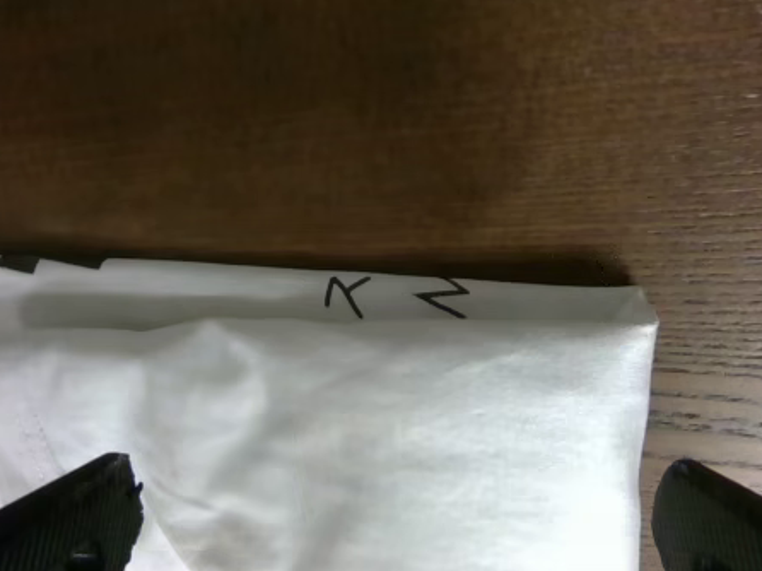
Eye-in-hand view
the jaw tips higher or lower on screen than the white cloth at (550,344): lower
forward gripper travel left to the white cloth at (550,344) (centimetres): 5
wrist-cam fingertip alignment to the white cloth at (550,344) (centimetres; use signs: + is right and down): +4, +0
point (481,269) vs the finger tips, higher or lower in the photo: higher
